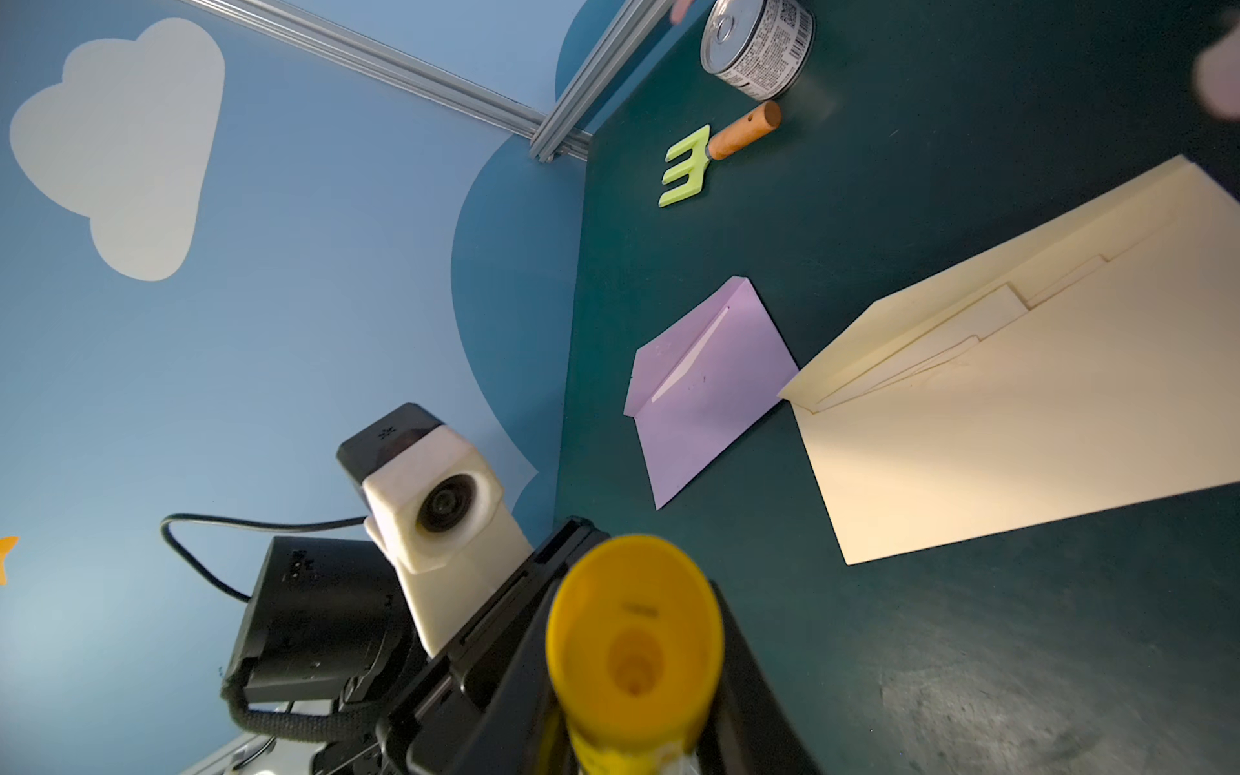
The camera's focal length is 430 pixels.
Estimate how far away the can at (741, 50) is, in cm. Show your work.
Physical size ≈ 9.2 cm
Edge pixels: (701, 50), (808, 50)
Size in the image = 808 - 701 = 107 px
Distance = focal length · physical size / size in the image = 430 · 9.2 / 107 = 37.0 cm
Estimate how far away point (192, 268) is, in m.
0.528
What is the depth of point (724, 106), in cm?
46.1
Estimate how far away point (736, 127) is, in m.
0.406
